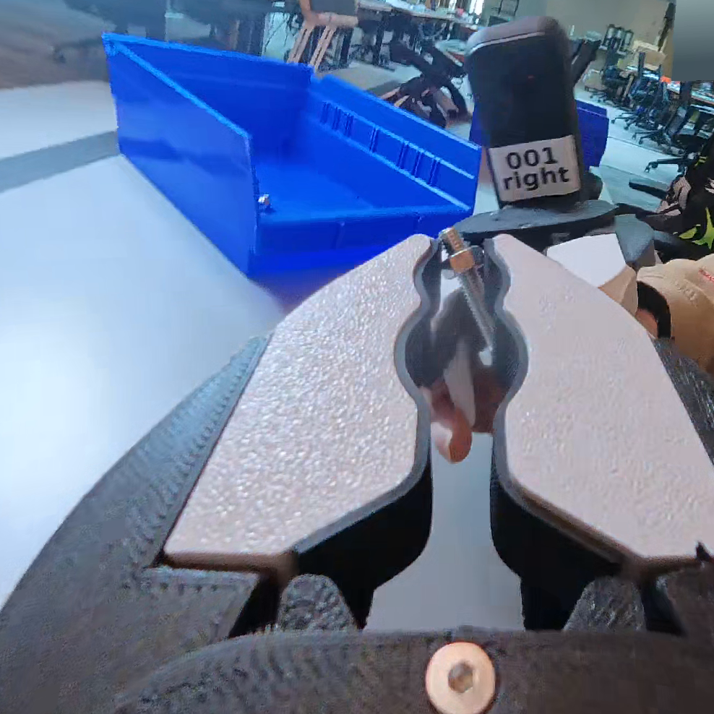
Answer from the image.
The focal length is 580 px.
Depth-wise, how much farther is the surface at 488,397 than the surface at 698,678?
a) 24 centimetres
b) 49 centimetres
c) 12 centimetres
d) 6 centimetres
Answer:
c
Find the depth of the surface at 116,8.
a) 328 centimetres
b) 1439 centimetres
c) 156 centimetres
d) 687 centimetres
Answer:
a
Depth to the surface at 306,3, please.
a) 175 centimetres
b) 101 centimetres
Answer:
b
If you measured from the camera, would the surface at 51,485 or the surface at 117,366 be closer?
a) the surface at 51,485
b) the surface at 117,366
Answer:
a
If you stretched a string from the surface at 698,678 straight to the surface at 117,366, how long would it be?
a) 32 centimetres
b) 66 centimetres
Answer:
a
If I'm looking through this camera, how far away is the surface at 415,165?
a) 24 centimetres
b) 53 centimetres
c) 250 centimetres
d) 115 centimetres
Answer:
b
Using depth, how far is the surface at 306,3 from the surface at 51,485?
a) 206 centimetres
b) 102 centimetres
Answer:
b
